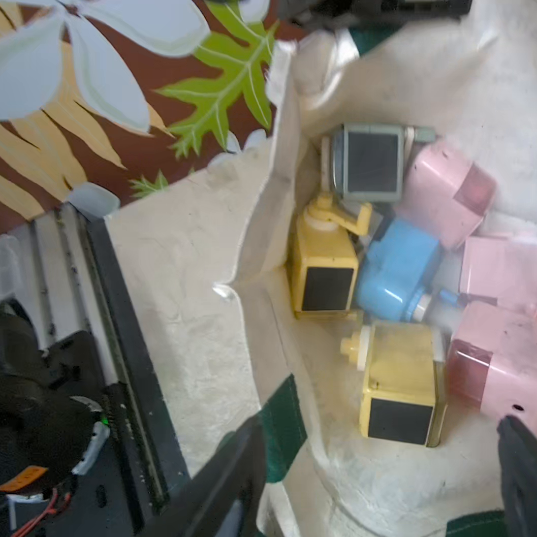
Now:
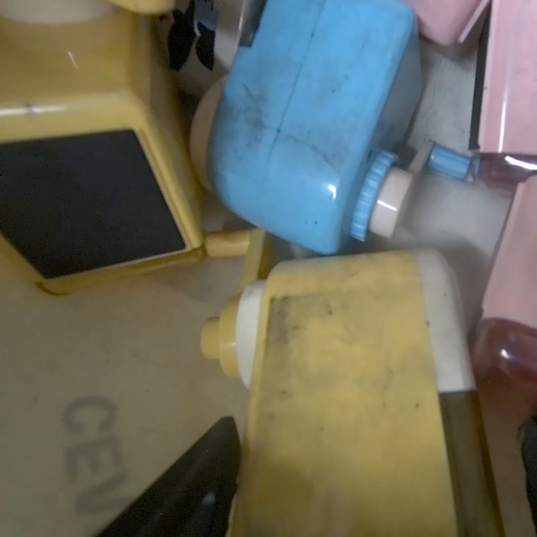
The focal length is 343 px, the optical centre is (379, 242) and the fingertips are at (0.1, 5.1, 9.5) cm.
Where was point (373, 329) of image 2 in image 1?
[412, 340]
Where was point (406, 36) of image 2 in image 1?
[435, 247]
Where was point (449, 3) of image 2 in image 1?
[452, 239]
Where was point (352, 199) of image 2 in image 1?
[408, 302]
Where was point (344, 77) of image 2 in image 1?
[412, 258]
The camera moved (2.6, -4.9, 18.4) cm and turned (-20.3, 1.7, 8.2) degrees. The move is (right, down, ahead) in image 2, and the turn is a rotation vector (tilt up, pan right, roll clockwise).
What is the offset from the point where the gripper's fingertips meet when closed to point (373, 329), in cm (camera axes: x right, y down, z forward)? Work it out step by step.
Same point in image 1: (412, 340)
Lens distortion: small, but non-square pixels can throw off triangulation
Depth by eye ≈ 9.1 cm
Right of the camera = (x − centre x) × depth / focal length = (373 − 379) × 9.1 / 343 = -0.2 cm
Down from the camera = (y − centre y) × depth / focal length = (329 − 242) × 9.1 / 343 = 2.3 cm
Offset = (right, down, depth) − fingertips = (-0.2, 2.3, 9.1) − (0.1, 5.1, 9.5) = (-0.3, -2.8, -0.4) cm
Would the fingertips close on that exact spot? no
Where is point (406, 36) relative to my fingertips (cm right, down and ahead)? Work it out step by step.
Same point in image 1: (435, 247)
Lens distortion: small, but non-square pixels can throw off triangulation
Depth by eye ≈ 10.9 cm
Right of the camera ≈ 0.8 cm
Down from the camera ≈ -6.1 cm
Offset = (right, down, depth) − fingertips = (0.8, -6.1, 10.9) − (0.1, 5.1, 9.5) = (0.7, -11.2, 1.4) cm
Would the fingertips close on that exact spot? no
